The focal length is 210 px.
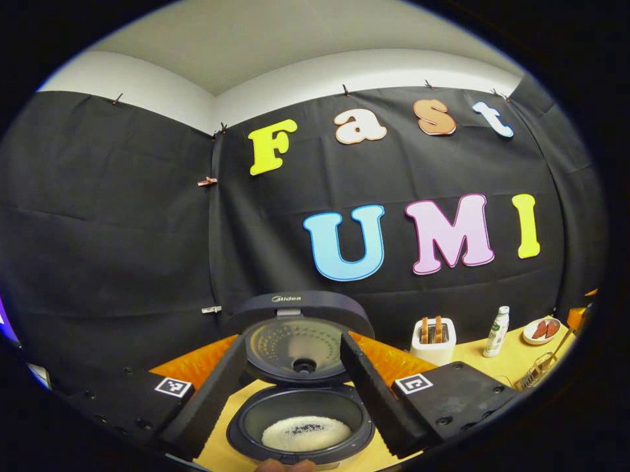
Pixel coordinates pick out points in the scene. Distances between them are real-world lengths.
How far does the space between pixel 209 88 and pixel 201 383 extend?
210.1cm

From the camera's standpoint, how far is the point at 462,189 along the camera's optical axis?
681mm

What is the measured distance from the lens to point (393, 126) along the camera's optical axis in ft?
2.647

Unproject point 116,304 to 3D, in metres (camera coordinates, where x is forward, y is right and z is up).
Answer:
(0.450, -0.693, -0.281)

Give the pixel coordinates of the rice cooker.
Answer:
(300, 419)

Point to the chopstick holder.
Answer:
(537, 374)

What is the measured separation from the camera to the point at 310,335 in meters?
0.302

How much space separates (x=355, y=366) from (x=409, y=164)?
2.889 ft

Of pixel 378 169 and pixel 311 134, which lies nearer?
pixel 378 169

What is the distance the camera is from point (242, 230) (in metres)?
0.946

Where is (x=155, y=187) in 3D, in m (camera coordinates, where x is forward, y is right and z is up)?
(0.721, -0.707, 0.258)

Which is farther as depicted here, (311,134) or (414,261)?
(311,134)

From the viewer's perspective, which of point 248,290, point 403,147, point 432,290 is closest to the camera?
point 432,290

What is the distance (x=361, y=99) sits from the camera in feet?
2.869

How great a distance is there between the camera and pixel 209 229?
988 mm

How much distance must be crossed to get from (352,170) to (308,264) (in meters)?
0.489

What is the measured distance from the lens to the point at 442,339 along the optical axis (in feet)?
1.461

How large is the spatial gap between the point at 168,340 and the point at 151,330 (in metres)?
0.094

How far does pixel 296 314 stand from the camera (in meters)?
0.254
